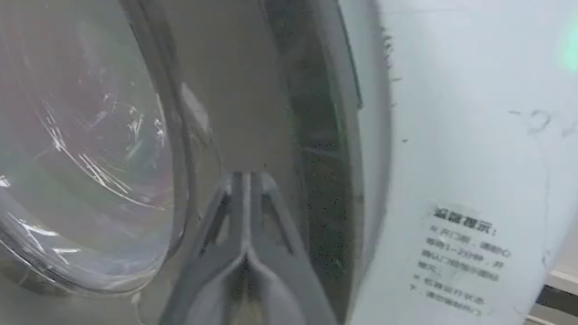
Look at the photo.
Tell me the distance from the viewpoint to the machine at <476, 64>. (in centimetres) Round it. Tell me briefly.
Maybe 15 centimeters.
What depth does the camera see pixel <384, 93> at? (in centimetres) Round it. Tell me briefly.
Depth: 16 centimeters.
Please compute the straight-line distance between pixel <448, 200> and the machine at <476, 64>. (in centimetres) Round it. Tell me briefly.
About 5 centimeters.
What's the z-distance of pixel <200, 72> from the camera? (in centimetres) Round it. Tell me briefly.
15 centimeters from the camera.
